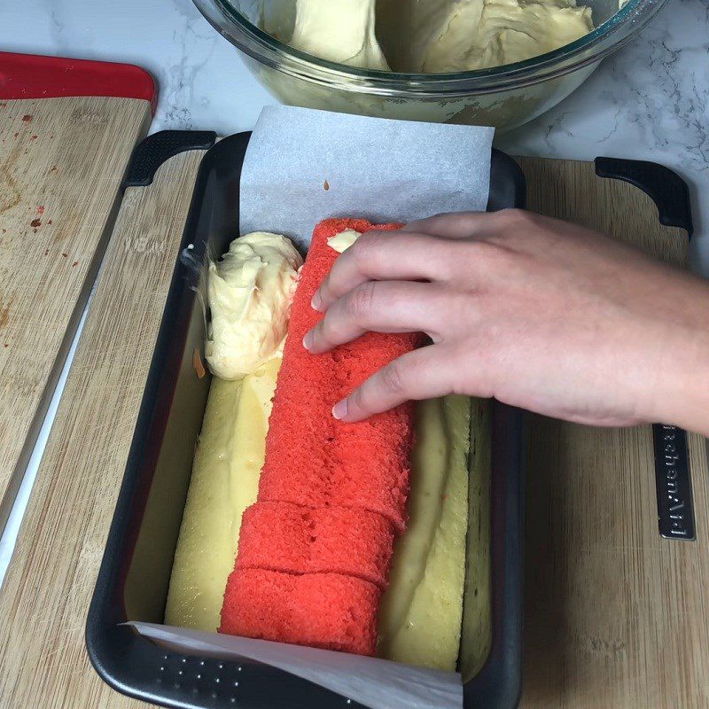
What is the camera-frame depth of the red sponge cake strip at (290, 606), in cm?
27.2
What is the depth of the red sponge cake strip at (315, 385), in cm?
30.0
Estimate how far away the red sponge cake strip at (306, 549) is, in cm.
28.2
